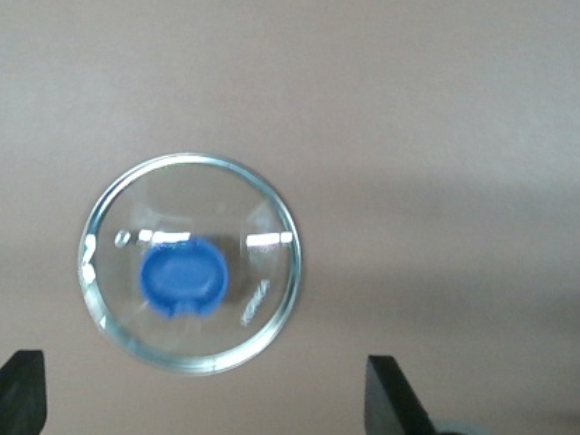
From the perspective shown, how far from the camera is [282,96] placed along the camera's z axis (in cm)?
41.7

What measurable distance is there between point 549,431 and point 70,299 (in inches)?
15.52

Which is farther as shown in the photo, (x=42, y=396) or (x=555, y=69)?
(x=555, y=69)

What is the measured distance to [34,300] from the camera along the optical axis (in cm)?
42.2

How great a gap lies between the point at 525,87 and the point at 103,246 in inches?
13.82

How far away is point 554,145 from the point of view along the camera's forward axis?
436 mm

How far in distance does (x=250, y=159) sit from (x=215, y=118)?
42mm

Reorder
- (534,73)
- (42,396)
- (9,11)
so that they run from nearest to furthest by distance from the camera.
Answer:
(42,396) < (9,11) < (534,73)

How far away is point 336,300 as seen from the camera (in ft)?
1.439

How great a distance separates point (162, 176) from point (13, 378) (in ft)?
0.984

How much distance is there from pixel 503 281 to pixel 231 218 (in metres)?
0.219

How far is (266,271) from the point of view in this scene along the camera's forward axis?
1.416ft

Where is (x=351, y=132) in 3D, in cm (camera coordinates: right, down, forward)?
(4.7, -6.6, 42.4)

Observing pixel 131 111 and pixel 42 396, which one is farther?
pixel 131 111

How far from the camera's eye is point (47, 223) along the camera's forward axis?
1.362 feet

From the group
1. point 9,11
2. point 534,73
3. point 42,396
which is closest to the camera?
point 42,396

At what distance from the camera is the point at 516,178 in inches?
17.20

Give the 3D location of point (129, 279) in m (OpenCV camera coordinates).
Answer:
(-0.127, 0.049, 0.425)

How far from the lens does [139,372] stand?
17.09 inches

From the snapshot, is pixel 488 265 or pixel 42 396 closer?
pixel 42 396

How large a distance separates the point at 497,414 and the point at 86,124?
39.8 cm

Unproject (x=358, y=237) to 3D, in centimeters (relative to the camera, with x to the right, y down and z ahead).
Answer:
(5.3, 1.5, 43.4)

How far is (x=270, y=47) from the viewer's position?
16.23 inches
